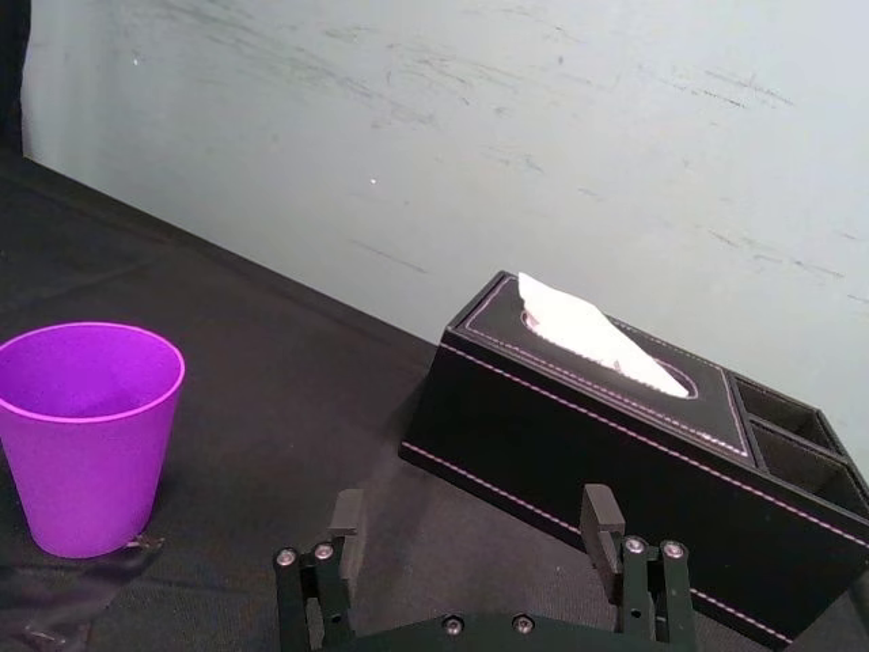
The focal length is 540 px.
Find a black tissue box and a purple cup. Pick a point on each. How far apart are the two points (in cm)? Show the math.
Black tissue box: pixel (613, 442), depth ≈ 27.9 cm
Purple cup: pixel (88, 433), depth ≈ 17.8 cm
Offset across the image ≈ 20.9 cm
Depth offset = 27.9 - 17.8 = 10.1 cm
Distance = √(offset across the image² + depth offset²) = √(20.9² + 10.1²) = 23.2 cm
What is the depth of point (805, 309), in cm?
59.0
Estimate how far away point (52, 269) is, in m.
0.385
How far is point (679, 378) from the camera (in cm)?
32.9
